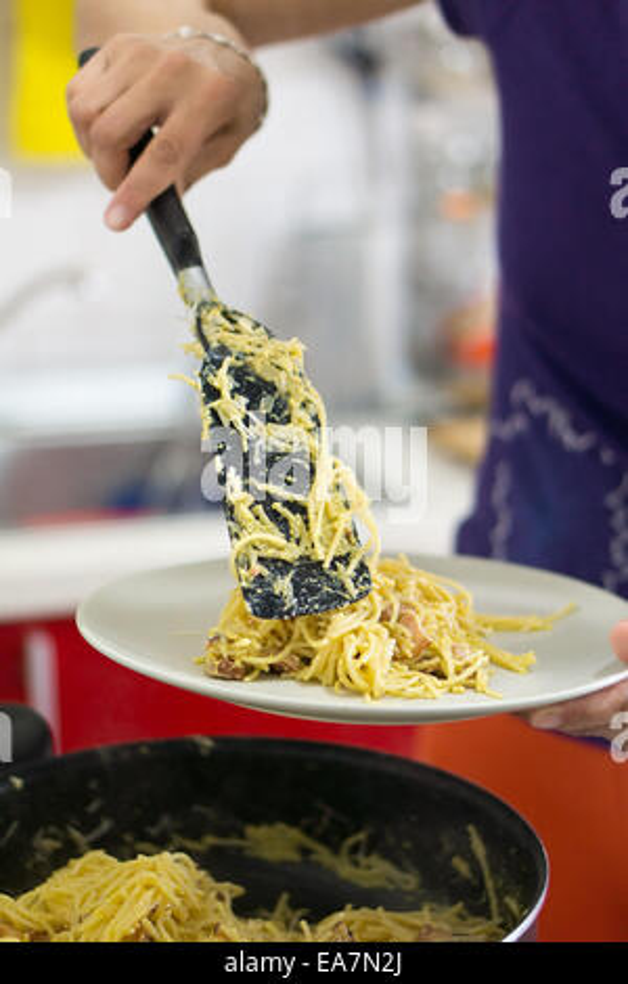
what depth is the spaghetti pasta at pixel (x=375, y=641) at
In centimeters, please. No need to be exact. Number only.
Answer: 85
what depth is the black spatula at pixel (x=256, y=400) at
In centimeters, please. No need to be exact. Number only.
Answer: 87
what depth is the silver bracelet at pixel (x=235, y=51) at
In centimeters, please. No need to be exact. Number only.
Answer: 97
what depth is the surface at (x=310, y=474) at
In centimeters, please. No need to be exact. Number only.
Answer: 87
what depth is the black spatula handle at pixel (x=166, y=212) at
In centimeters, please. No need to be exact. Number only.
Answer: 91
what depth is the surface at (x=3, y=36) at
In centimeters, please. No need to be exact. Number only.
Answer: 122
